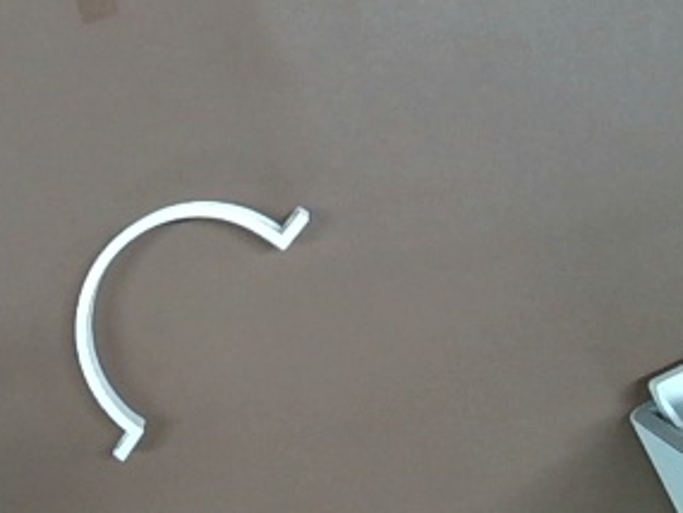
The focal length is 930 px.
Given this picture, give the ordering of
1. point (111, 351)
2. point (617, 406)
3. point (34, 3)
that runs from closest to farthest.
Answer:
point (34, 3) < point (111, 351) < point (617, 406)

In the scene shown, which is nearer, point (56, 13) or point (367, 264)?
point (56, 13)

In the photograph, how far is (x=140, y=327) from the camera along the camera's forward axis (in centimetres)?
59.5

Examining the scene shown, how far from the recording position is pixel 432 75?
59.8 centimetres

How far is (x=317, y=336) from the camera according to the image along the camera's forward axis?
611 mm

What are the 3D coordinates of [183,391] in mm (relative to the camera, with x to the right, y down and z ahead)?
(-104, 89, 605)

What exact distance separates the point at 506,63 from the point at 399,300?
16.4cm

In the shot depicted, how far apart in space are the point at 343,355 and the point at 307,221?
0.091 metres

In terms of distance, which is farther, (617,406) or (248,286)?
(617,406)

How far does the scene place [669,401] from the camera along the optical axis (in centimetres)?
62.8

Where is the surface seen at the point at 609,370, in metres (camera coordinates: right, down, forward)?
(0.169, 0.073, 0.639)

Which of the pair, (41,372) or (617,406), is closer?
(41,372)

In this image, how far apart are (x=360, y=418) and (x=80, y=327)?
0.630 ft

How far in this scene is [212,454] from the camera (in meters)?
0.613

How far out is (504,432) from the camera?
0.636m

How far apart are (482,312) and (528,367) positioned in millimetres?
47

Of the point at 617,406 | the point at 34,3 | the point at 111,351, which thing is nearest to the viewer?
the point at 34,3

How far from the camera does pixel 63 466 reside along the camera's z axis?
1.970 feet

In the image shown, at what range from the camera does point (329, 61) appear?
1.931 feet

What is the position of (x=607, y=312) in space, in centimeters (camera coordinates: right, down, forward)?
(16.7, 3.5, 63.3)

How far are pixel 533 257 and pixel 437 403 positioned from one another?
4.43 inches

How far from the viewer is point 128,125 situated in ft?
1.893

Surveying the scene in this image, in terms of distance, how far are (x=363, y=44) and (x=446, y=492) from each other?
29.7 centimetres
